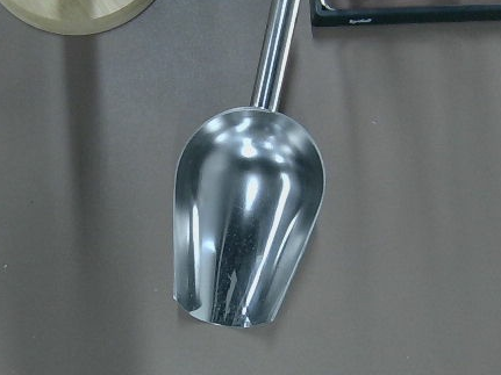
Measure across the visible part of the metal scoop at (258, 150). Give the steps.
Physical span ≈ 8.7 cm
Edges: (184, 148), (320, 153)
Span in pixels = sqrt((320 - 184)^2 + (153 - 148)^2) = 136 px
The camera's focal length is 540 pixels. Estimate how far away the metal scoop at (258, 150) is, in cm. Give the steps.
Depth = focal length * physical span / span in pixels = 540 * 8.7 / 136 = 34.5 cm
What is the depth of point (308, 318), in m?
0.379
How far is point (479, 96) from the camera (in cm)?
38.5
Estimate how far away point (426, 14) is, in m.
0.385
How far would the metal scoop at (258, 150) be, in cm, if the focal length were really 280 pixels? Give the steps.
Depth = focal length * physical span / span in pixels = 280 * 8.7 / 136 = 17.9 cm
